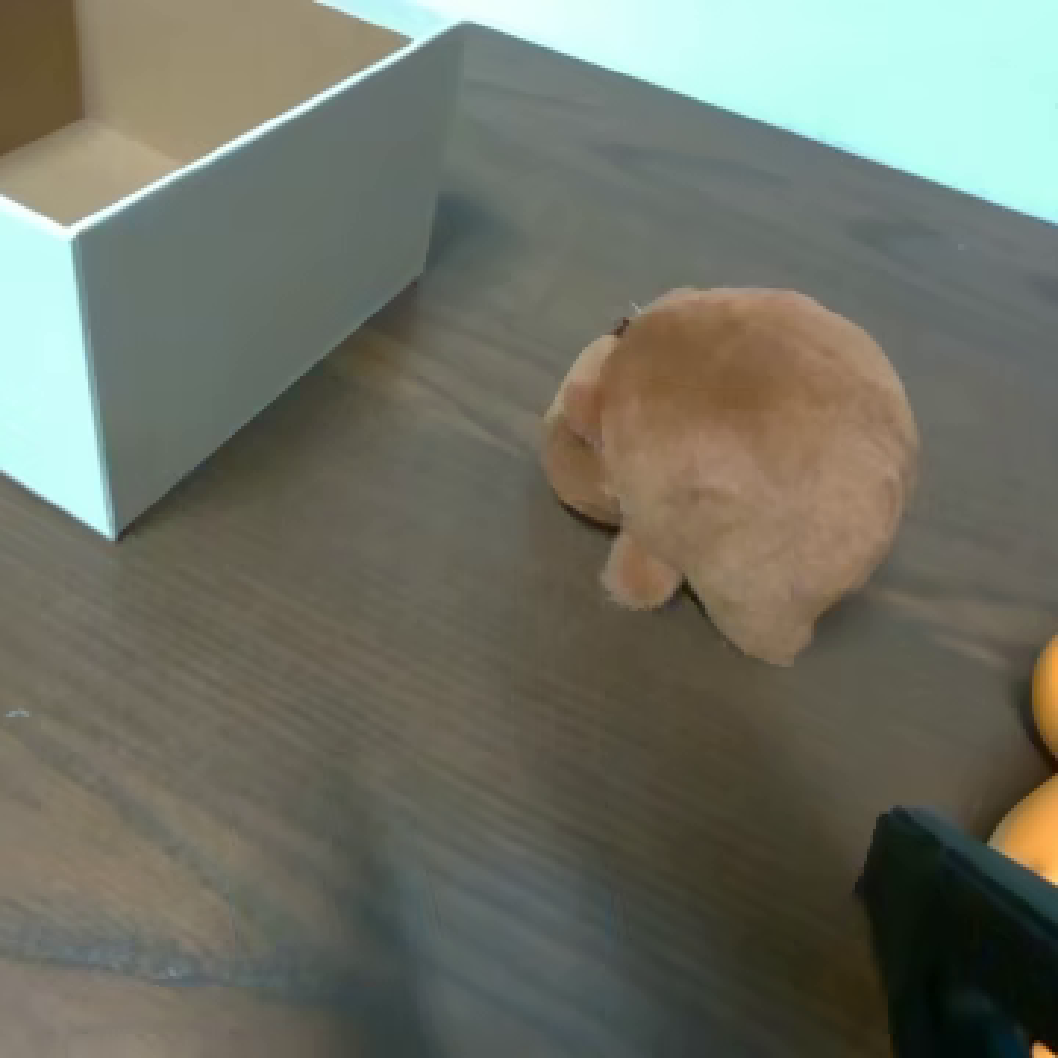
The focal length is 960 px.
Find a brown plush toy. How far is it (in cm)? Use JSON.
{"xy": [733, 442], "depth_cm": 24.7}
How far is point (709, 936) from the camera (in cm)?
22.6
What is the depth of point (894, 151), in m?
0.529
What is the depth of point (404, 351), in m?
0.357
